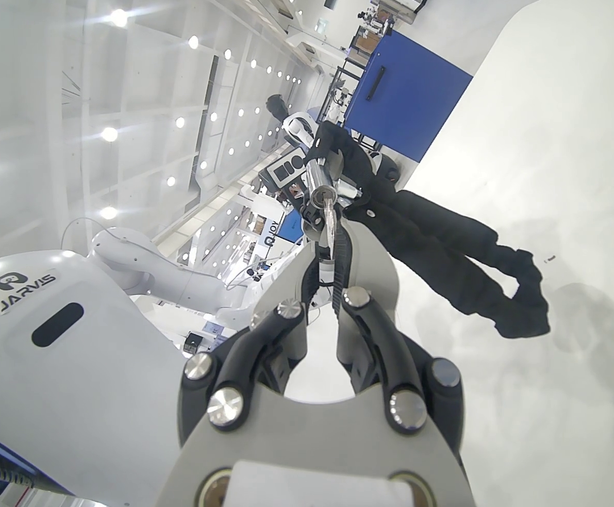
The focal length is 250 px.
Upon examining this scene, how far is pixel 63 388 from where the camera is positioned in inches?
10.71

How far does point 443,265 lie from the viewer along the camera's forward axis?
178 millimetres

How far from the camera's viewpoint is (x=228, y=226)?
576.0 centimetres

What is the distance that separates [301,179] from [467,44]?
9.582 ft

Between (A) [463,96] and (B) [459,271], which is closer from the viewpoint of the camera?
(B) [459,271]

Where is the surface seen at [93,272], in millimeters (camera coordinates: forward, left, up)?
(377, 338, -31)

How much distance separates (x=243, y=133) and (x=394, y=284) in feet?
21.403

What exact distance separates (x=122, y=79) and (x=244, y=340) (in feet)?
14.453

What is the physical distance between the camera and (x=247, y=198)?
18.706ft

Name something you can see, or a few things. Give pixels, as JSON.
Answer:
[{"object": "small silver key", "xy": [330, 219]}]

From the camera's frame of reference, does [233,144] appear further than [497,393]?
Yes

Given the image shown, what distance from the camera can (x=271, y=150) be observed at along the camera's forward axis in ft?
19.794

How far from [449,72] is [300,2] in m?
6.204

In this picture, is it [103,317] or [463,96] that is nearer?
[103,317]

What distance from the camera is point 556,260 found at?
9.54 inches

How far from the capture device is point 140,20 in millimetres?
2733

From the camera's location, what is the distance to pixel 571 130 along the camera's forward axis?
271 millimetres

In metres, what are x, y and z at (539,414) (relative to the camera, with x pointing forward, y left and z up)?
(0.201, -0.200, -0.139)
